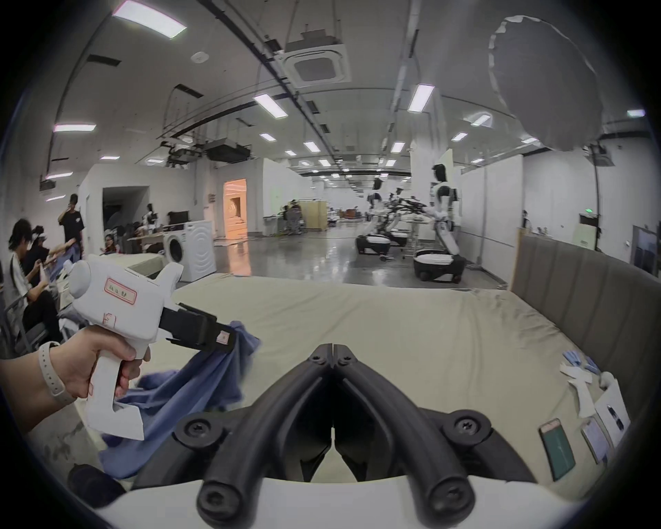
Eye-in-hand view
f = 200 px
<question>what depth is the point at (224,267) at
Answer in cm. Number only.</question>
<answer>322.7</answer>
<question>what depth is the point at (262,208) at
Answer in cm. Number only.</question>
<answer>705.1</answer>
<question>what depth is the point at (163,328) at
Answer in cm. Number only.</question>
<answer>16.6</answer>
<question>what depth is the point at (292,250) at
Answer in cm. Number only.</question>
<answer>461.2</answer>
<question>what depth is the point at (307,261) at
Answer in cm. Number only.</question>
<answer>367.2</answer>
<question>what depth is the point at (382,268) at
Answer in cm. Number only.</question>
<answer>309.7</answer>
